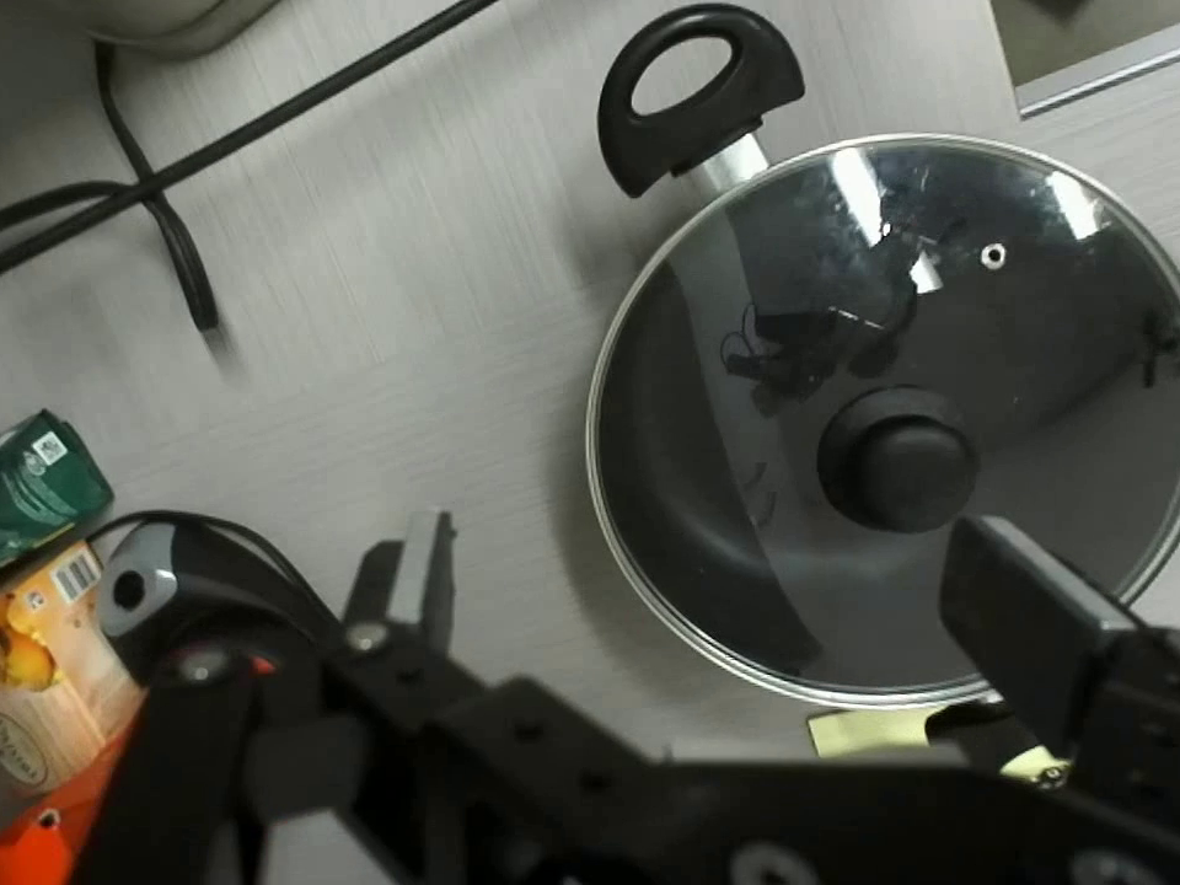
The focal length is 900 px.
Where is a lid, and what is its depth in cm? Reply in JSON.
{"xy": [719, 492], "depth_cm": 42.4}
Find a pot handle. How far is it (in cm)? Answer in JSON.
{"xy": [770, 69], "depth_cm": 35.6}
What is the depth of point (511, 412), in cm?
53.2
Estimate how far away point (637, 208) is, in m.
0.488
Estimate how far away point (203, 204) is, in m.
0.527
